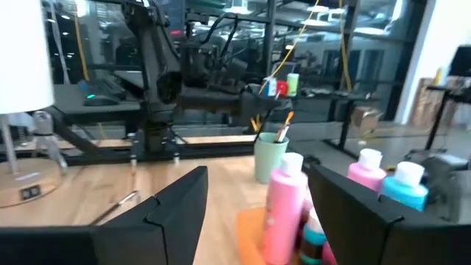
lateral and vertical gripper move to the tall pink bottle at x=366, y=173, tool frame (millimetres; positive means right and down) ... [172, 119]
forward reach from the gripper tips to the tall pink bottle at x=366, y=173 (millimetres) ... 204
